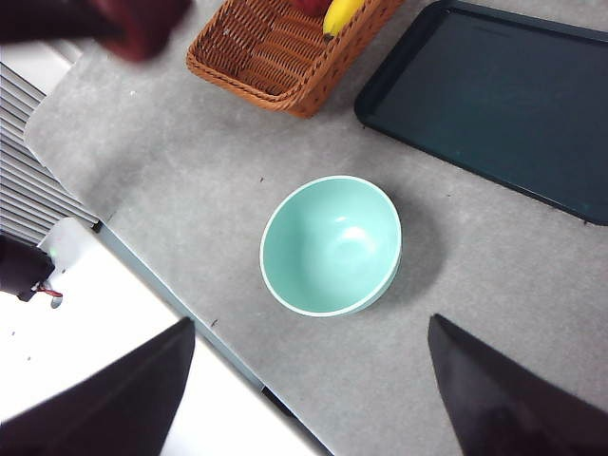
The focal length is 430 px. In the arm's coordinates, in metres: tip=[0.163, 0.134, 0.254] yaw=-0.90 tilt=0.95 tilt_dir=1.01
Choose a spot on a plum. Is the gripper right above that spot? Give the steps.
Plum: at (143, 23)
Going straight down, the gripper lands at: (444, 411)
Error right in the image ≈ -0.081 m
Error up in the image ≈ 0.149 m
Image right, in the arm's axes = (cos(yaw), sin(yaw)) = (cos(-0.90), sin(-0.90)) = (0.622, -0.783)
Image up, in the arm's axes = (-sin(yaw), cos(yaw)) = (0.783, 0.622)
Move = error right × image right + error up × image up = -0.081 × (0.622, -0.783) + 0.149 × (0.783, 0.622) = (0.066, 0.156) m
Target = tip + move = (0.163, 0.134) + (0.066, 0.156) = (0.229, 0.290) m
Length of the move = √(0.066² + 0.156²) = 0.169 m
Lined up (within 0.02 m)? 0.169 ≥ 0.02, so no
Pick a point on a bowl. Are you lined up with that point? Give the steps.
Bowl: at (332, 245)
Going straight down, the gripper lands at: (444, 411)
Error right in the image ≈ -0.080 m
Error up in the image ≈ 0.142 m
Image right, in the arm's axes = (cos(yaw), sin(yaw)) = (cos(-0.90), sin(-0.90)) = (0.622, -0.783)
Image up, in the arm's axes = (-sin(yaw), cos(yaw)) = (0.783, 0.622)
Move = error right × image right + error up × image up = -0.080 × (0.622, -0.783) + 0.142 × (0.783, 0.622) = (0.061, 0.151) m
Target = tip + move = (0.163, 0.134) + (0.061, 0.151) = (0.224, 0.285) m
Length of the move = √(0.061² + 0.151²) = 0.163 m
Lined up (within 0.02 m)? 0.163 ≥ 0.02, so no
